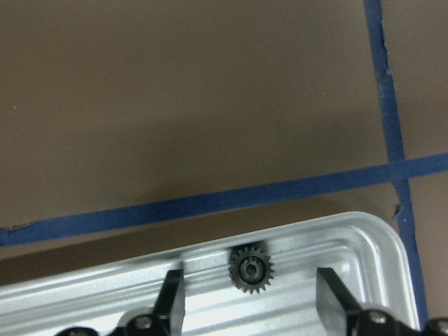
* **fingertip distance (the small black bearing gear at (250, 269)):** 0.4 inches.
